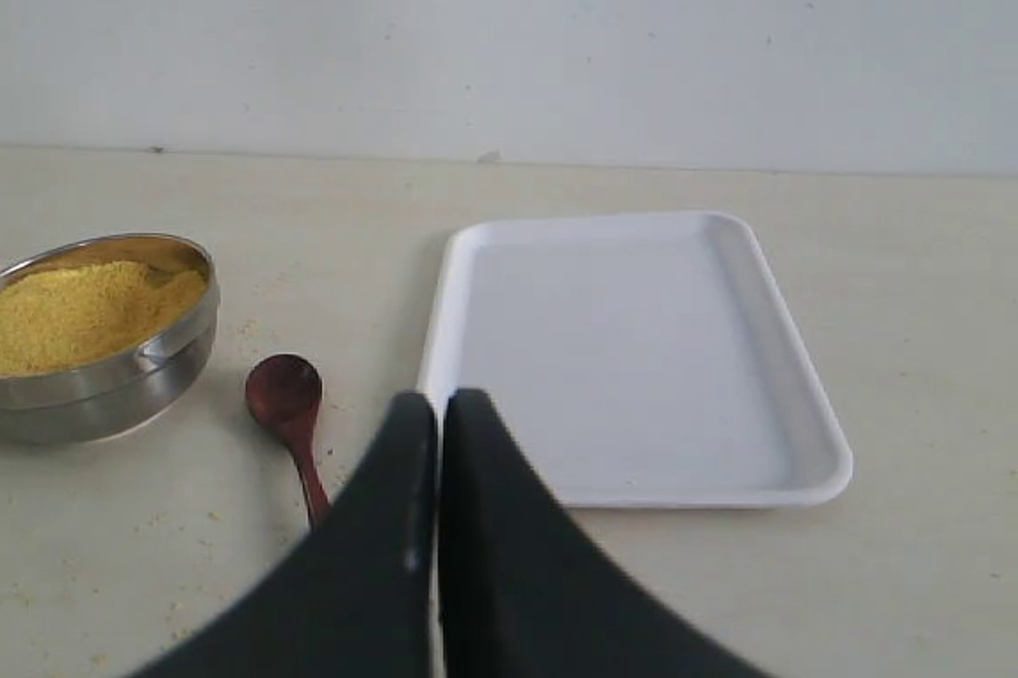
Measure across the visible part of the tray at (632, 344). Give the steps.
Physical size ≈ 19.6 cm
Edge pixels: (424, 359), (808, 359)
Size in pixels = 808 - 424 = 384 px
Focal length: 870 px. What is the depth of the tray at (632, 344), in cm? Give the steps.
Depth = focal length * physical size / size in pixels = 870 * 19.6 / 384 = 44.4 cm
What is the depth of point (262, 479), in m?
0.42
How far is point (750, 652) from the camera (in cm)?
31.5
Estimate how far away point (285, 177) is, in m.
0.74
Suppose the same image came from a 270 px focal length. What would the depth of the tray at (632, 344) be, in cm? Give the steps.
Depth = focal length * physical size / size in pixels = 270 * 19.6 / 384 = 13.8 cm
